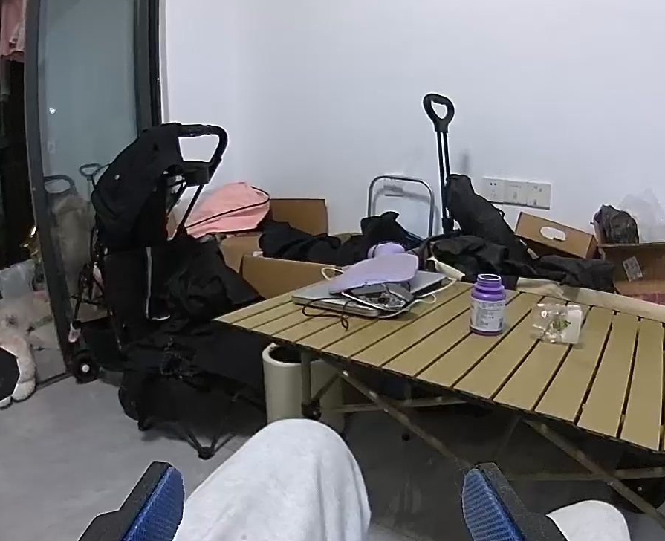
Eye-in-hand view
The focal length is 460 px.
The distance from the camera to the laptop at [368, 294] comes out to 0.85 m.
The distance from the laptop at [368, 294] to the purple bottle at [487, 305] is 0.22 m.
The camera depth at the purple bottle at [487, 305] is 0.74 m.
